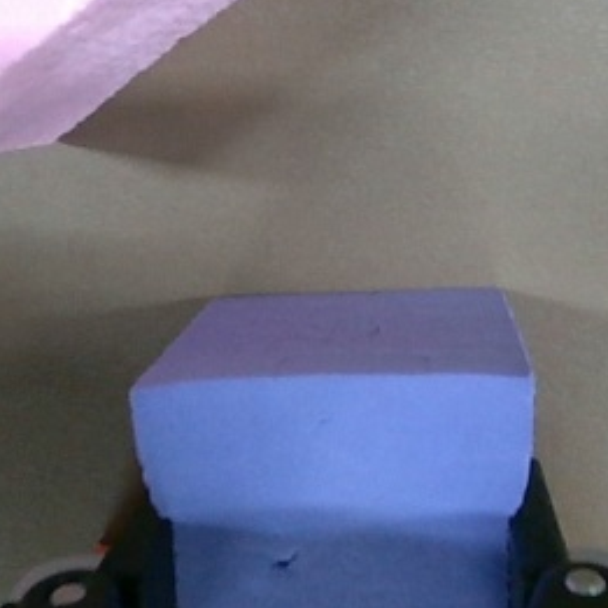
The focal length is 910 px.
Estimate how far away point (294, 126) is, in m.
0.184
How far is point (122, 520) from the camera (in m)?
0.198
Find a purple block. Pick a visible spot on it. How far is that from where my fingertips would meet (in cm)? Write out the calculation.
Where the fingertips would meet: at (349, 502), depth ≈ 16.4 cm
Purple block: at (334, 439), depth ≈ 12.7 cm
Ahead = object depth - fingertip depth = 12.7 - 16.4 = -3.7 cm
Right of the fingertips ≈ 0.0 cm
Down from the fingertips ≈ -2.2 cm
Straight-line distance = sqrt(ahead^2 + right^2 + down^2) = sqrt((-3.7)^2 + 0.0^2 + (-2.2)^2) = 4.3 cm
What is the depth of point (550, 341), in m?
0.186
